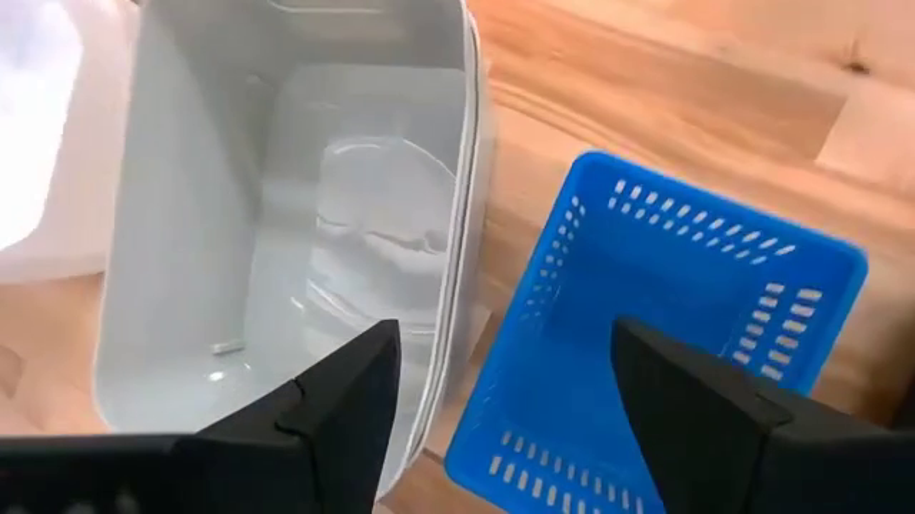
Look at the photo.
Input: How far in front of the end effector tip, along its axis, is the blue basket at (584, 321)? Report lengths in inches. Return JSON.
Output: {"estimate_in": 5.0}
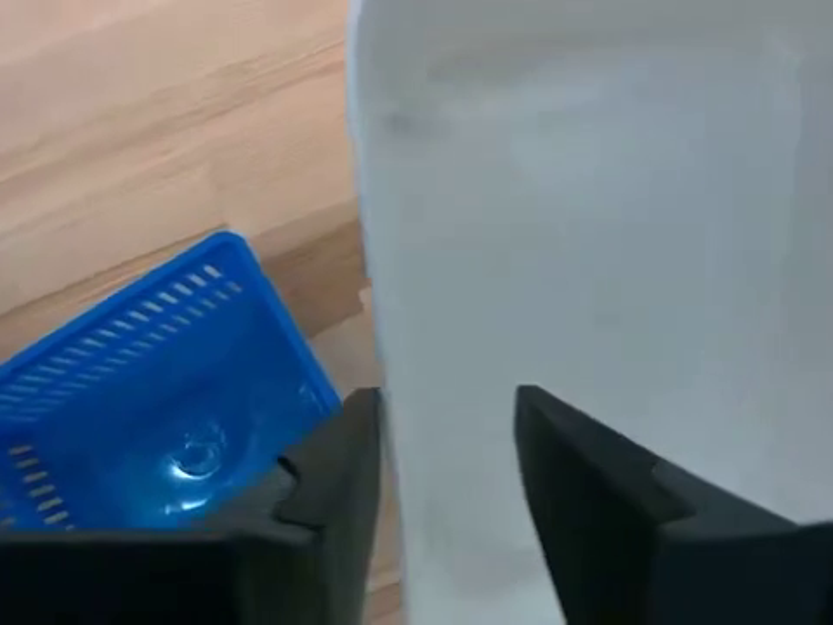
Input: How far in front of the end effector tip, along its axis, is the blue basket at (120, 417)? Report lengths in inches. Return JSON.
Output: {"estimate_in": 5.6}
